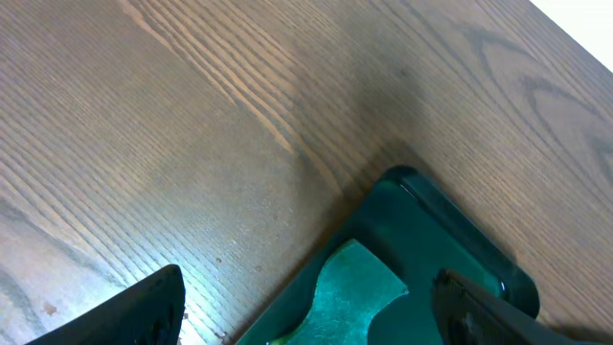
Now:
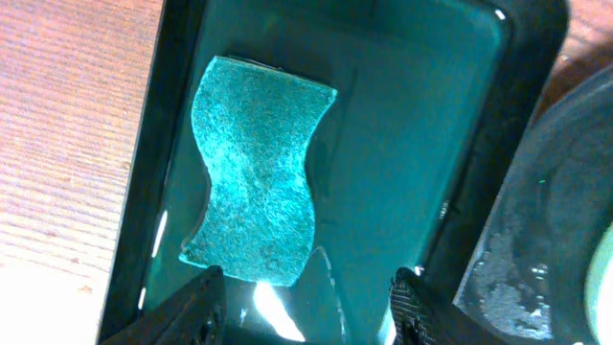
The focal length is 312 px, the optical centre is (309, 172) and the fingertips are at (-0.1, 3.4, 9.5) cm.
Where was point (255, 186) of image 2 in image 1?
[346, 324]
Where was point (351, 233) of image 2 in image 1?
out of view
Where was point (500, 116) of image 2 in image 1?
out of view
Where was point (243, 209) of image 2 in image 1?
[331, 335]
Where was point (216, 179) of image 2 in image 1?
[318, 307]
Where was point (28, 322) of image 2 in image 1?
out of view
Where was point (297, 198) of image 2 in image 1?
[360, 342]
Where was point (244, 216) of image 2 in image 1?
[329, 339]
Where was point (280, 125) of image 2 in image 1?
[373, 293]
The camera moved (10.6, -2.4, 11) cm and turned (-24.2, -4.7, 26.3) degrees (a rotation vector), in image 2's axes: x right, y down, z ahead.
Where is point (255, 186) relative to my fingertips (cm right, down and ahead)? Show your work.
Match in image 1: (346, 324)
Lens distortion: small
Without the rotation = (346, 324) rotated by (24.2, 4.7, -26.3) degrees = (398, 153)
Parallax in x = 398 − 255 = 143 px
Pixels from centre = 398 − 309 = 89 px
Depth = (focal length × move right − pixels from centre × move ahead) / parallax = (312 × 10.6 − 89 × 11) / 143 = (3307.2 − 979) / 143 = 2328.2 / 143 = 16.3 cm
Right of the camera = (x − centre x) × depth / focal length = (255 − 309) × 16.3 / 312 = -2.8 cm
Down from the camera = (y − centre y) × depth / focal length = (186 − 172) × 16.3 / 312 = 0.7 cm
Offset = (right, down, depth) − fingertips = (-2.8, 0.7, 16.3) − (-0.1, 3.4, 9.5) = (-2.7, -2.7, 6.8) cm
Between the fingers? no
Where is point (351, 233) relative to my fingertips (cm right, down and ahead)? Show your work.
Match in image 1: out of view, so can't triangulate
Estimated depth ≈ 20.5 cm
Right of the camera = (x − centre x) × depth / focal length = (351 − 309) × 20.5 / 312 = 2.8 cm
Down from the camera = (y − centre y) × depth / focal length = (233 − 172) × 20.5 / 312 = 4.0 cm
Offset = (right, down, depth) − fingertips = (2.8, 4.0, 20.5) − (-0.1, 3.4, 9.5) = (2.9, 0.6, 11.0) cm
Between the fingers? no
